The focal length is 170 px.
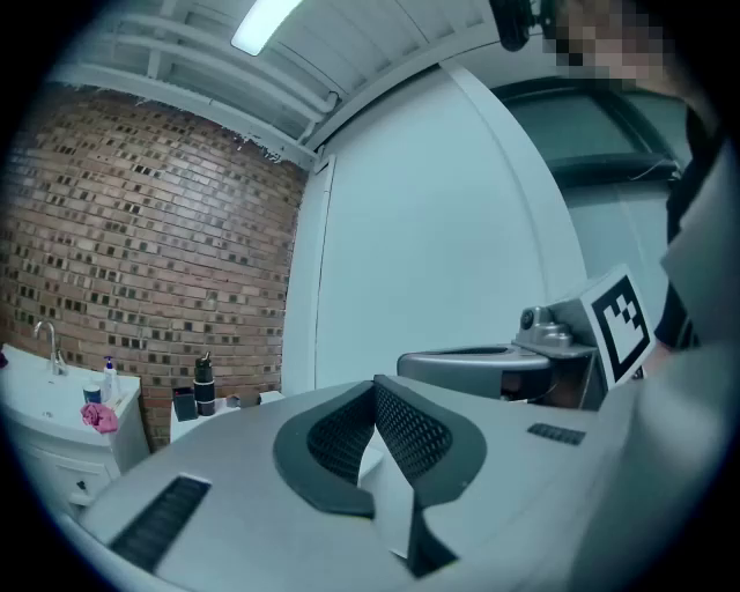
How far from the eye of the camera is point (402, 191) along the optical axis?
0.667 metres

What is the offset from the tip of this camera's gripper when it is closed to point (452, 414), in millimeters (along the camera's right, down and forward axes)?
(26, -2, -48)

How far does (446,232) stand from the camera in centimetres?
52.8

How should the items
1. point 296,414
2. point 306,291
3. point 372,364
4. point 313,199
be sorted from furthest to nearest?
point 313,199, point 306,291, point 372,364, point 296,414

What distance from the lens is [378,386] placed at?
0.097 m

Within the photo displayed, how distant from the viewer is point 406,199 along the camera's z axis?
2.136 ft

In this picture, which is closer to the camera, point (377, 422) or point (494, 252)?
point (377, 422)

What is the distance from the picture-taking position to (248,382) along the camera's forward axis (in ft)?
2.857

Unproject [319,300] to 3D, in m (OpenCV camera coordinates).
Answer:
(-0.273, 0.024, 0.890)

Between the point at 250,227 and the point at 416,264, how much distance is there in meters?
1.088

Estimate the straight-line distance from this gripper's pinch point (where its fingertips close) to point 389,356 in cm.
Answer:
50.8

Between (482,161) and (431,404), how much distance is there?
0.753 meters

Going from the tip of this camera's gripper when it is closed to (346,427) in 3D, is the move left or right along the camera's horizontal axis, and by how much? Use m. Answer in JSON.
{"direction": "left", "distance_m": 0.021}

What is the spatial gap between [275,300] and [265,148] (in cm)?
123.0

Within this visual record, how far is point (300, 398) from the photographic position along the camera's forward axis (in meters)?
0.079

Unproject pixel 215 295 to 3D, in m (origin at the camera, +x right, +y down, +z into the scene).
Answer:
(-0.886, 0.000, 0.796)

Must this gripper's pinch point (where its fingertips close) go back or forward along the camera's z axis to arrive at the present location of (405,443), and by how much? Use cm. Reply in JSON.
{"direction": "back", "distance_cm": 3.7}

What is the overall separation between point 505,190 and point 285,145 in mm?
1704

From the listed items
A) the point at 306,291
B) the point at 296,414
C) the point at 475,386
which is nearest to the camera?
the point at 296,414

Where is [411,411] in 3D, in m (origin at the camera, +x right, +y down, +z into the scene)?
(0.018, 0.055, 0.072)

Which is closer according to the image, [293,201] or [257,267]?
[257,267]

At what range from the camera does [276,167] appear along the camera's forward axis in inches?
43.88

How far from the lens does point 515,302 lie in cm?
38.1

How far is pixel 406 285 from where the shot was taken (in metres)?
0.594

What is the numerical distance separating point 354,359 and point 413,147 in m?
1.000

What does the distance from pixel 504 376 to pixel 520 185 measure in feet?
2.034
